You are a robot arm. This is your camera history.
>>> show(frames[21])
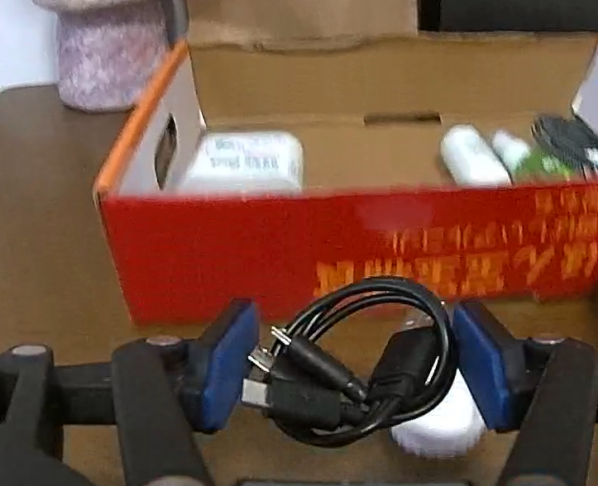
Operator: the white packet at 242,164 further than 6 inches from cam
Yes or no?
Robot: Yes.
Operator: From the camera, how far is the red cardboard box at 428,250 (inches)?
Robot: 10.2
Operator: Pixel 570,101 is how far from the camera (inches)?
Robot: 18.0
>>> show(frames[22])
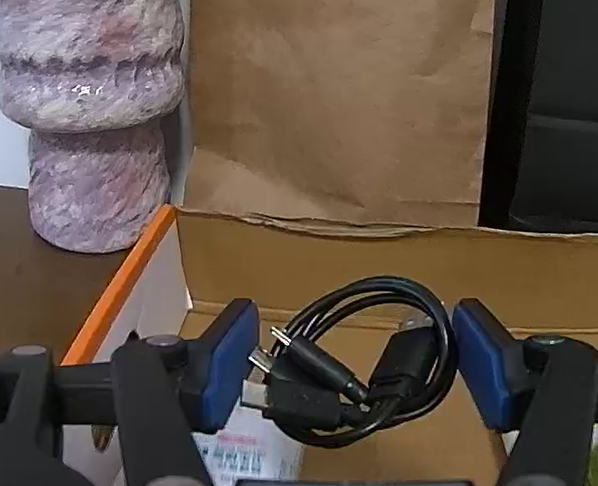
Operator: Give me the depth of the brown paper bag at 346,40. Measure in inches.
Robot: 14.7
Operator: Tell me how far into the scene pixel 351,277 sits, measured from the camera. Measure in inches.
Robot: 13.8
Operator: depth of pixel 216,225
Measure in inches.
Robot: 13.4
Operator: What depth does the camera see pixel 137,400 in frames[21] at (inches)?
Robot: 3.4
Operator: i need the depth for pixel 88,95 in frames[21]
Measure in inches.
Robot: 19.9
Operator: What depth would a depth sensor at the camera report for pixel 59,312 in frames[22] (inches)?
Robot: 14.3
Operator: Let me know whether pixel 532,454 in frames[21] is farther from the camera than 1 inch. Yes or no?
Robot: Yes.
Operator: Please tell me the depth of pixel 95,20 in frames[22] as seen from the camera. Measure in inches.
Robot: 13.3
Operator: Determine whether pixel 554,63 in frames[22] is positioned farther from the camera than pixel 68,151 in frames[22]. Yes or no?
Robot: No.
